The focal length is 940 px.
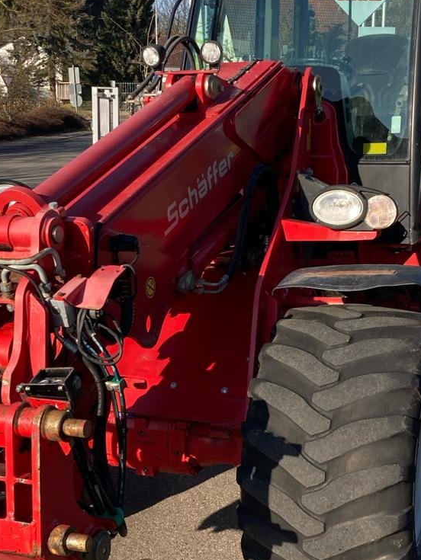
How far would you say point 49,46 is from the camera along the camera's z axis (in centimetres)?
3744

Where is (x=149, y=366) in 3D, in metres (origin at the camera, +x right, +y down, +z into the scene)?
(-0.27, 0.38, 4.17)

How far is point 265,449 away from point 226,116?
4.74 feet

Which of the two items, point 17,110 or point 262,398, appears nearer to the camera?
point 262,398

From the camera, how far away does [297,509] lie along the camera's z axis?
10.6ft

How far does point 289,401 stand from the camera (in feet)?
11.0

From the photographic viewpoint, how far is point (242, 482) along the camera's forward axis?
331 centimetres

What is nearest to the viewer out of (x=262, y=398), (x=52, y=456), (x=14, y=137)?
(x=52, y=456)

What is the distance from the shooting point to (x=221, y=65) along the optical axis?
4.62 m

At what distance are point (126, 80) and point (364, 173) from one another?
46.0 m

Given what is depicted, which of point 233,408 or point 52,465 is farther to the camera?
point 233,408

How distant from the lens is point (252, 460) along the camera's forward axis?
332 centimetres

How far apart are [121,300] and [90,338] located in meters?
0.26

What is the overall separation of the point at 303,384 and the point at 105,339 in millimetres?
736

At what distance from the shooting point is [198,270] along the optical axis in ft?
12.8

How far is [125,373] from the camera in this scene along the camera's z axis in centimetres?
416

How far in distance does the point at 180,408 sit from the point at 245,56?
213cm

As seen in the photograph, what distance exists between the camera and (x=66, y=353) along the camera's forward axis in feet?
9.92

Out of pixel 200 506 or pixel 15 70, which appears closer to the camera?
pixel 200 506

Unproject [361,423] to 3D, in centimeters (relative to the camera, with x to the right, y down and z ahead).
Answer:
(52, 49, 323)

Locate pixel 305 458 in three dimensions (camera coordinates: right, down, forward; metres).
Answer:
(0.33, 0.62, 3.25)

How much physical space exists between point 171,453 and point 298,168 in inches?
56.3

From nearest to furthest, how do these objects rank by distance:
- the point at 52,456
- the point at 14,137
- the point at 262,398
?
the point at 52,456
the point at 262,398
the point at 14,137
